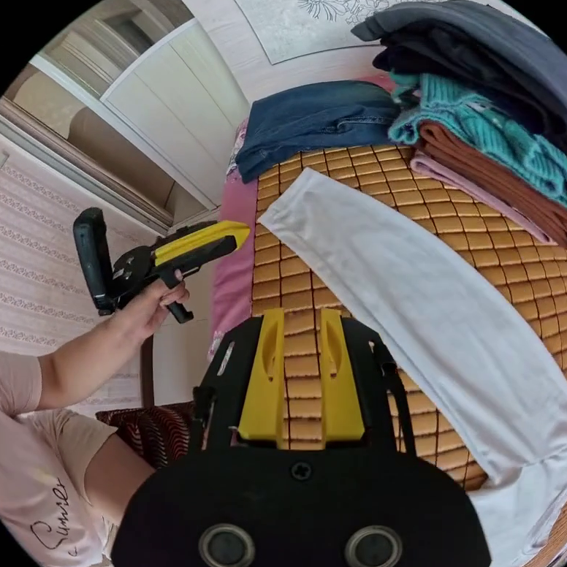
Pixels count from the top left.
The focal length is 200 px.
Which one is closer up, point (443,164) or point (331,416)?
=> point (331,416)
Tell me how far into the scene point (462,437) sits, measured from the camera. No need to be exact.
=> approx. 10 cm
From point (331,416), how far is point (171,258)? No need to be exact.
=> approx. 19 cm
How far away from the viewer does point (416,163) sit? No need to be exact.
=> approx. 20 cm
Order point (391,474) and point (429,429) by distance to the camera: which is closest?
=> point (391,474)
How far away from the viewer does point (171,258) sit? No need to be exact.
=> approx. 19 cm
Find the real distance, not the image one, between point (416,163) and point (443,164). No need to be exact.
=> approx. 4 cm
